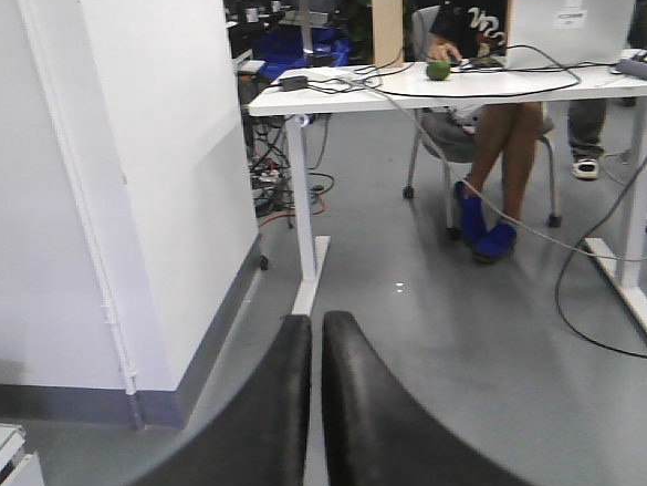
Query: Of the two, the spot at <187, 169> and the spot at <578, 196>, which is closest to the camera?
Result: spot at <187, 169>
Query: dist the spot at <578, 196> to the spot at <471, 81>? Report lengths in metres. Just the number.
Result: 1.28
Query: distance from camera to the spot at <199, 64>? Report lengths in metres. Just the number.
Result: 1.55
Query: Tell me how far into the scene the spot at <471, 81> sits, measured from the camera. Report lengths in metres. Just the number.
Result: 1.51
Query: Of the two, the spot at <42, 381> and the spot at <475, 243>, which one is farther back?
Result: spot at <475, 243>
